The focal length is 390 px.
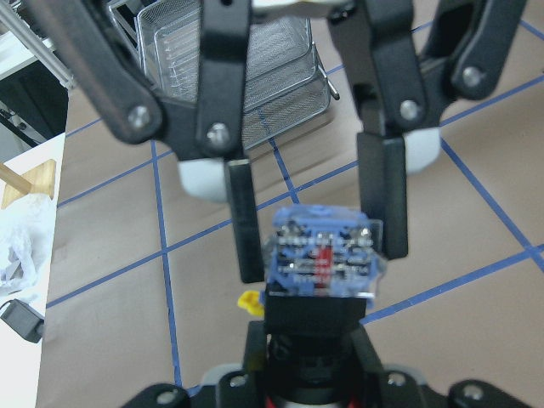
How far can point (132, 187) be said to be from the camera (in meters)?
0.790

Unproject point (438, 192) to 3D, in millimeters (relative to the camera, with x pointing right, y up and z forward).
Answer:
(232, 18, 557)

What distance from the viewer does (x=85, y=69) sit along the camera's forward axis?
95 mm

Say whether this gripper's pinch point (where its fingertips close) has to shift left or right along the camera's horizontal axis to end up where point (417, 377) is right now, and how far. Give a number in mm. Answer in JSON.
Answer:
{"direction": "right", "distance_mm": 31}

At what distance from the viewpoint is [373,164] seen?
4.84 inches

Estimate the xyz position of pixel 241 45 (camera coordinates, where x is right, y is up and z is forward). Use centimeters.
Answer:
(-0.8, 3.9, 9.7)

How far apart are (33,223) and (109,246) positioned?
0.255m

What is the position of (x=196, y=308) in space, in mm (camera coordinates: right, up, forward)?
(-115, -153, 584)

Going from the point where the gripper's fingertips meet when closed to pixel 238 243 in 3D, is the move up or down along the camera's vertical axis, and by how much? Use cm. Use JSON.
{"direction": "up", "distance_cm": 4.6}

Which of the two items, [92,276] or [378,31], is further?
[92,276]

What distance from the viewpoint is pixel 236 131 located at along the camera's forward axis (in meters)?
0.105

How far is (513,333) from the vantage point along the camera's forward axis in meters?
0.431

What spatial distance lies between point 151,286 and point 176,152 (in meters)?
0.574

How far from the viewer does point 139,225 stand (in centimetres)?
72.3

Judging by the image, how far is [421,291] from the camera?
49.0cm

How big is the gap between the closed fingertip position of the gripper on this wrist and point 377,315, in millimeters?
360

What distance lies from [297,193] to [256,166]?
0.109 meters

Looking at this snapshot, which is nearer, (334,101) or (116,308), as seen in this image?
(116,308)

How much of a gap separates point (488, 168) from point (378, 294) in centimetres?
23.8

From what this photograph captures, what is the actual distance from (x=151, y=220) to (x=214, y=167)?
644 millimetres

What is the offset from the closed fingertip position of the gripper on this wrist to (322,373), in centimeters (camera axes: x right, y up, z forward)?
(0.3, 0.2, -3.1)

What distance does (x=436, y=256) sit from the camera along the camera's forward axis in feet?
1.666

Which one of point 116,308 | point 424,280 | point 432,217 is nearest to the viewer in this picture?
point 424,280

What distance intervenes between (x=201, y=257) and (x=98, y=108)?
55.1 cm

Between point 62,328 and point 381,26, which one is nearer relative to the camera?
point 381,26

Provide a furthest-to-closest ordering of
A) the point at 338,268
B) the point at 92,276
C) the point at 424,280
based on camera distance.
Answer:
the point at 92,276 > the point at 424,280 > the point at 338,268

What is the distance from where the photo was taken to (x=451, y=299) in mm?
473
